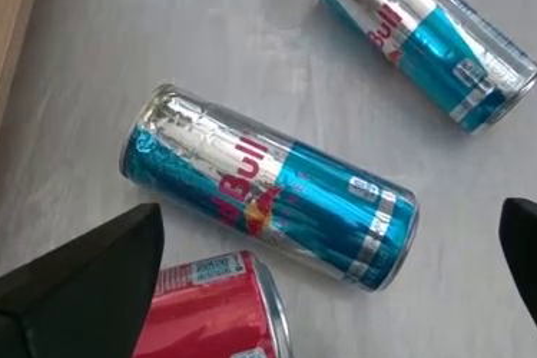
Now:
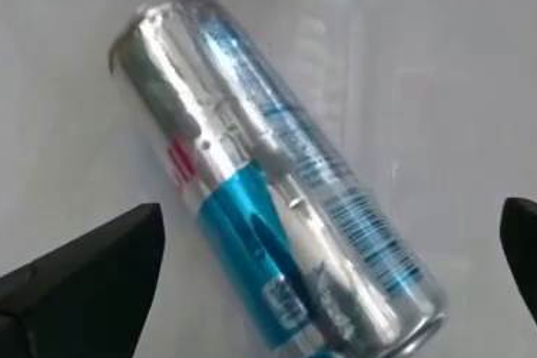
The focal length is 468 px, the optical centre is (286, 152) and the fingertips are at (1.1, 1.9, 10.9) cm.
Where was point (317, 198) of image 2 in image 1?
[468, 24]
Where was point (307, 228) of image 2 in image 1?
[469, 38]
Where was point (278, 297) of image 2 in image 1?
[459, 75]
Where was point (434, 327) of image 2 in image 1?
out of view
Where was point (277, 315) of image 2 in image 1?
[457, 87]
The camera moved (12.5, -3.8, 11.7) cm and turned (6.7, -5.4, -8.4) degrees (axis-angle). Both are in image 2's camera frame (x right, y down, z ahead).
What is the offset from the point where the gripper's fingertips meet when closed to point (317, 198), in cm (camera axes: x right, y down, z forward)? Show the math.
In image 1: (468, 24)
Lens distortion: small
With the camera's turn undone = (468, 24) rotated by (-6.7, 5.4, 8.4) degrees = (529, 108)
Parallax in x = 529 - 317 = 212 px
Pixels from centre = 529 - 286 = 243 px
Depth = (focal length · move right - pixels from centre · move ahead) / parallax = (468 · 12.5 - 243 · 11.7) / 212 = (5850 - 2843.1) / 212 = 3006.9 / 212 = 14.2 cm
Right of the camera = (x - centre x) · depth / focal length = (317 - 286) · 14.2 / 468 = 0.9 cm
Down from the camera = (y - centre y) · depth / focal length = (198 - 152) · 14.2 / 468 = 1.4 cm
Offset = (right, down, depth) - fingertips = (0.9, 1.4, 14.2) - (1.1, 1.9, 10.9) = (-0.2, -0.5, 3.3) cm
Between the fingers? no
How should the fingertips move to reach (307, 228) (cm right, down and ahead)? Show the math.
In image 1: (469, 38)
Lens distortion: small
With the camera's turn undone = (469, 38) rotated by (-6.7, 5.4, 8.4) degrees = (529, 122)
Parallax in x = 529 - 307 = 222 px
Pixels from centre = 529 - 286 = 243 px
Depth = (focal length · move right - pixels from centre · move ahead) / parallax = (468 · 12.5 - 243 · 11.7) / 222 = (5850 - 2843.1) / 222 = 3006.9 / 222 = 13.5 cm
Right of the camera = (x - centre x) · depth / focal length = (307 - 286) · 13.5 / 468 = 0.6 cm
Down from the camera = (y - centre y) · depth / focal length = (228 - 152) · 13.5 / 468 = 2.2 cm
Offset = (right, down, depth) - fingertips = (0.6, 2.2, 13.5) - (1.1, 1.9, 10.9) = (-0.5, 0.3, 2.6) cm
Between the fingers? no
